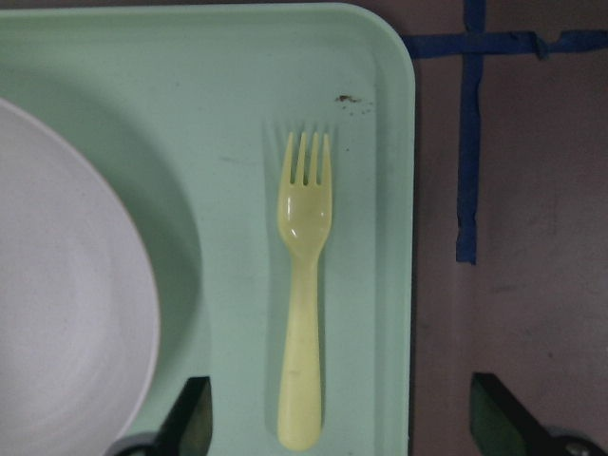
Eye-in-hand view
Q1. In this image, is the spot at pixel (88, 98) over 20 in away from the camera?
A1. no

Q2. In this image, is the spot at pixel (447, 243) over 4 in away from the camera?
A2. yes

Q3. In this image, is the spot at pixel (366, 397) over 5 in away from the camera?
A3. yes

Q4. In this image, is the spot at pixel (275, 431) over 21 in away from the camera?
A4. no

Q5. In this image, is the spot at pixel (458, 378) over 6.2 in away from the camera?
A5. yes

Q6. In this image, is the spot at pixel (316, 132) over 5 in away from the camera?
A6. yes

